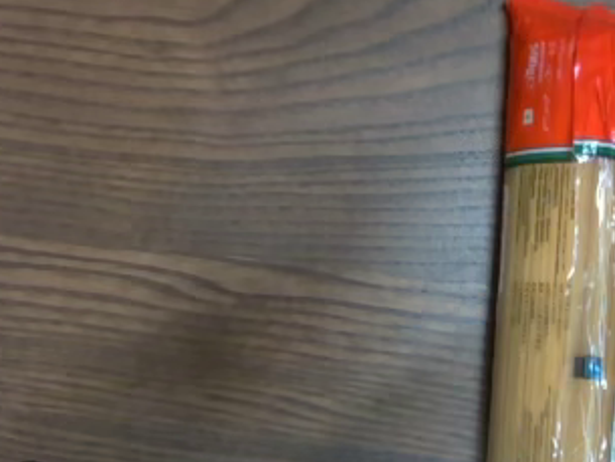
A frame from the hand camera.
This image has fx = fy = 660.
How far back from the lens is point x=23, y=259, in centimeters? A rough figure will do. Return JSON. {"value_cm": 29}
need distance point x=470, y=186 to point x=611, y=154
Measure in centimeters. A rough figure will do. Return JSON. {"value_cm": 6}
Tell me if point x=515, y=289 is nearer to the camera than 10 cm. Return JSON. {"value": false}
Depth ordering question: point x=224, y=430 in front of point x=611, y=154 relative to the camera? Return JSON. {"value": false}
What depth would a depth sensor at the camera report for point x=470, y=186, in centimeters? A rough figure will do. Return JSON. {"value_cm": 27}
Estimate the real-world distance between point x=515, y=289 and point x=7, y=253. Measure in centimeters. A rough figure will do. Return JSON. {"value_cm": 21}
Tell me the distance between the camera and point x=210, y=311. Measure in centimeters. A rough figure will do. Return JSON. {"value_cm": 28}
